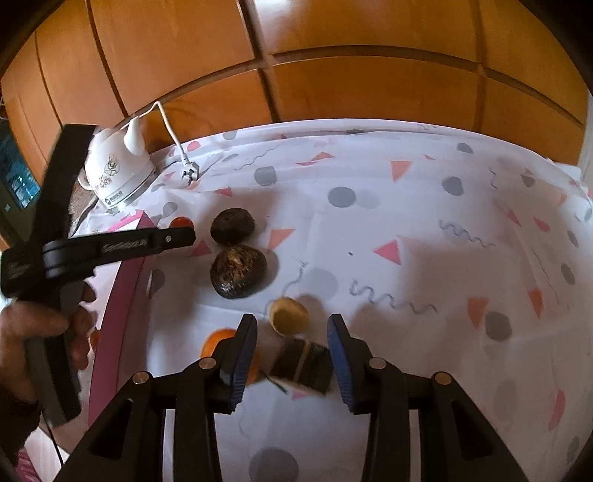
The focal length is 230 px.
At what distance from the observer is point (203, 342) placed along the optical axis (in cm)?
15.7

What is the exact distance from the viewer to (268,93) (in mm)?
332

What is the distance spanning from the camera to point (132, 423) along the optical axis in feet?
0.131

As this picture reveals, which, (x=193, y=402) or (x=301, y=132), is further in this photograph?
(x=301, y=132)

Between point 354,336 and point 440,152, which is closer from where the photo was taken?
point 354,336

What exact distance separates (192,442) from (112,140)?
0.502 m

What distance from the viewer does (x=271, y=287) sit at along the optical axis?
7.18 inches

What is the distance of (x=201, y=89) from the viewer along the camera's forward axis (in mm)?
328

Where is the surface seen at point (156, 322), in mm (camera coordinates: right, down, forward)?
(-118, 56, 170)

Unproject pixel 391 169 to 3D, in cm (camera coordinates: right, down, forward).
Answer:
(11.4, -10.1, 22.7)

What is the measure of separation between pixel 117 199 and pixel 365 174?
46.0 cm

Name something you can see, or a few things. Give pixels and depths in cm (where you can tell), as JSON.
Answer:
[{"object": "small yellowish round fruit", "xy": [287, 315], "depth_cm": 14.4}, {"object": "orange fruit", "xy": [212, 343]}]

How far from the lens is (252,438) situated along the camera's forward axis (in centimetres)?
10.7

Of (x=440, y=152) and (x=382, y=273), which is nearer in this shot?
(x=382, y=273)

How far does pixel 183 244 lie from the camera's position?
188 millimetres

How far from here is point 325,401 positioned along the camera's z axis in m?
0.118

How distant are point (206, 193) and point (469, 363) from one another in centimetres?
33.1

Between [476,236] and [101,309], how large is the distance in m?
0.415
